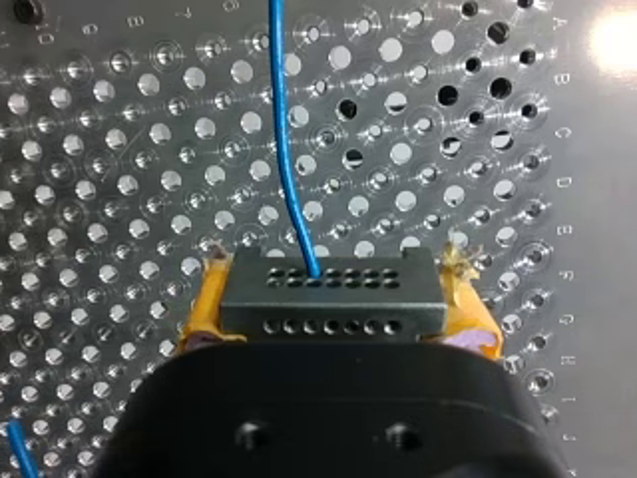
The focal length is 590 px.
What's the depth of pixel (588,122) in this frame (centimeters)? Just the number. 22.9
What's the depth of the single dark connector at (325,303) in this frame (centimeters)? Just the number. 11.2
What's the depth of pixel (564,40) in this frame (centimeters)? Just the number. 22.2
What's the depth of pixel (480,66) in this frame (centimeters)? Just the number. 22.8
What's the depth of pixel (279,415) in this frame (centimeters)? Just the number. 7.5
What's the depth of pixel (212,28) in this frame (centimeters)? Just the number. 24.0
